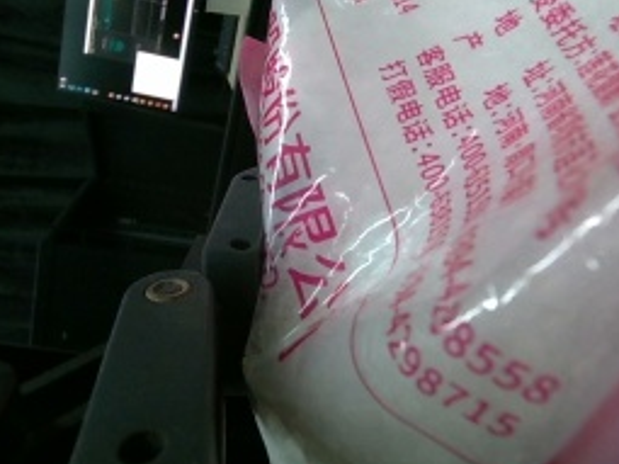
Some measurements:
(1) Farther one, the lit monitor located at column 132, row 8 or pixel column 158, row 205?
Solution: Pixel column 158, row 205.
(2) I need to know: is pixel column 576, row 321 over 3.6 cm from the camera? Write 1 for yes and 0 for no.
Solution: 1
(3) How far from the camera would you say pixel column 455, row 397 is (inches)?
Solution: 2.7 in.
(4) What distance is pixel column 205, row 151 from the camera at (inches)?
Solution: 77.6 in.
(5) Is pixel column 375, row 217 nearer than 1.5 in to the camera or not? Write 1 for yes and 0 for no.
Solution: 0
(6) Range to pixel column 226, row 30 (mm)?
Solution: 1560 mm.
